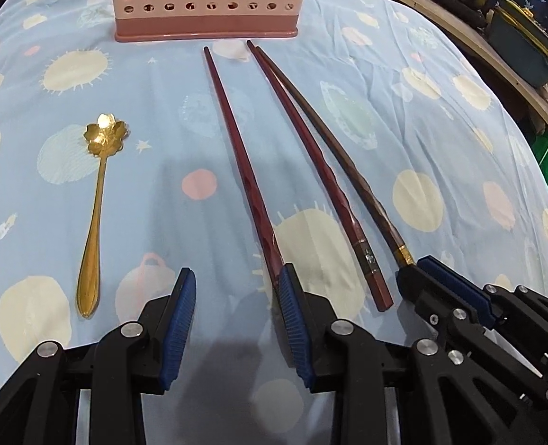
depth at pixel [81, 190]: 14 cm
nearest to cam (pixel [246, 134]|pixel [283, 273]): Pixel [283, 273]
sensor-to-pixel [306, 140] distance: 18 cm
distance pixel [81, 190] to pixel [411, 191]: 21 cm
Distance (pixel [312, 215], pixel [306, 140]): 5 cm
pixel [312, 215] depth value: 16 cm
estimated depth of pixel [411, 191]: 19 cm
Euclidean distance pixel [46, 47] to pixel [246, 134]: 24 cm
